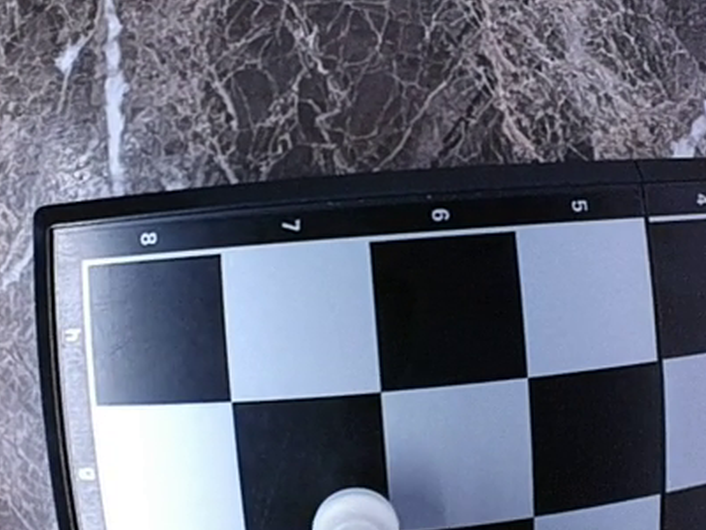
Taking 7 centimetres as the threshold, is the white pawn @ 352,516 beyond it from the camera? Yes
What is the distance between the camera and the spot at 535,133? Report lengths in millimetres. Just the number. 145
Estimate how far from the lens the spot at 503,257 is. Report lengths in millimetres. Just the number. 126
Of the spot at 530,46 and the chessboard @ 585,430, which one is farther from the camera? spot at 530,46
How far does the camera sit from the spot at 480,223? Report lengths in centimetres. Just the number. 12.7
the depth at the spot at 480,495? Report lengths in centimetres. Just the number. 12.2
